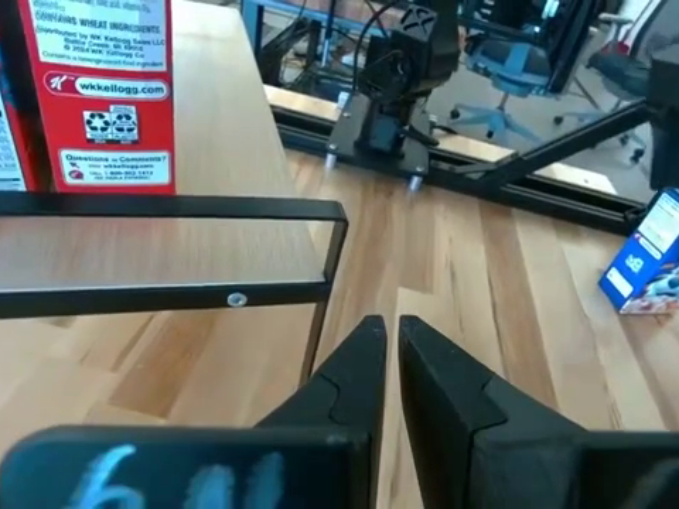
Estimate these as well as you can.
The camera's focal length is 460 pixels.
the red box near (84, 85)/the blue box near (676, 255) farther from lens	blue box
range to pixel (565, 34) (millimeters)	2419
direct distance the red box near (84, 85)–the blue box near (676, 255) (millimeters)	458
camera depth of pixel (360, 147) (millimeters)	567
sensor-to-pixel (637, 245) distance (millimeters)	423
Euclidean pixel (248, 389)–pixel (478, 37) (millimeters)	2859
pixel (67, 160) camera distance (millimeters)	170
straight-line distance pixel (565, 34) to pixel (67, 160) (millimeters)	2849
